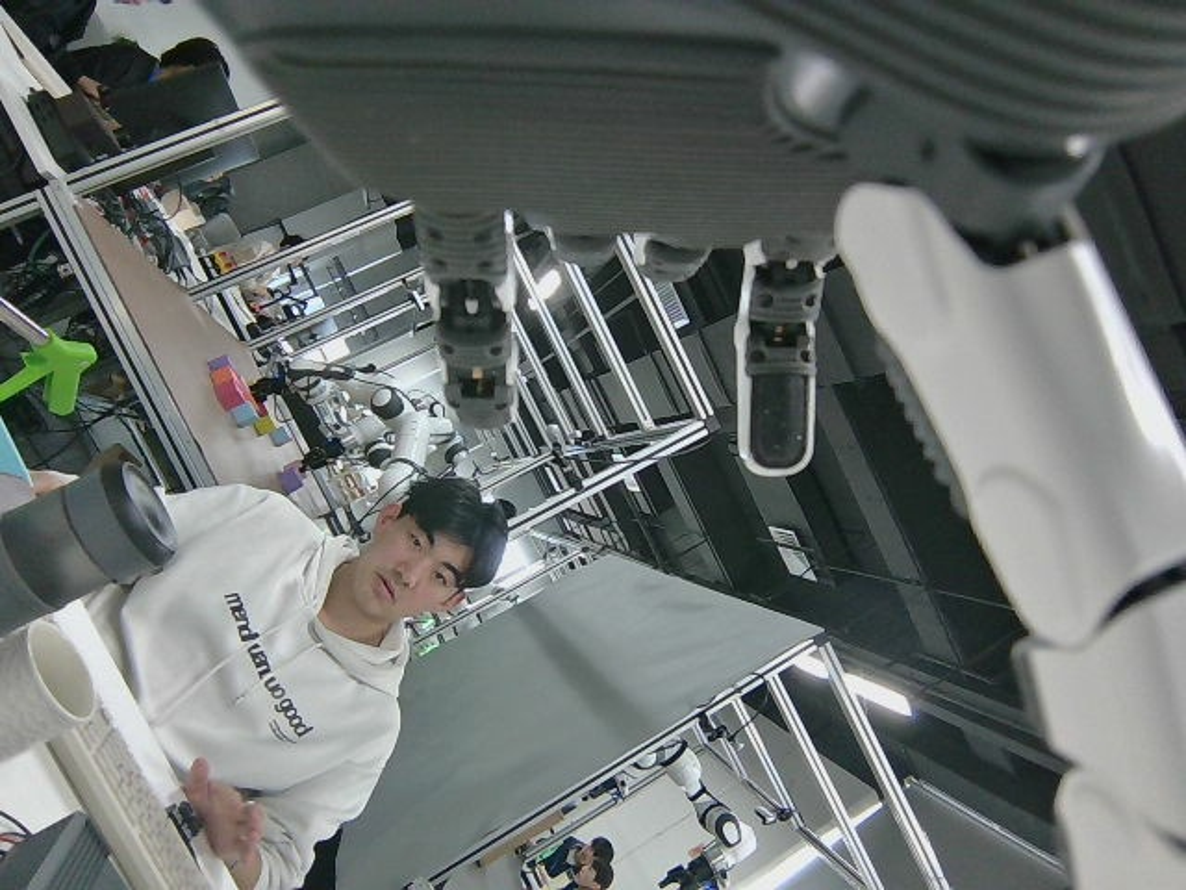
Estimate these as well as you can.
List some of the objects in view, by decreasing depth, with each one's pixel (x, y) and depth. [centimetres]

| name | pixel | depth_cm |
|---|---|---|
| green plastic object | [58, 362] | 94.3 |
| white keyboard | [99, 762] | 77.1 |
| white cup | [47, 690] | 60.4 |
| dark gray cylinder | [86, 534] | 52.0 |

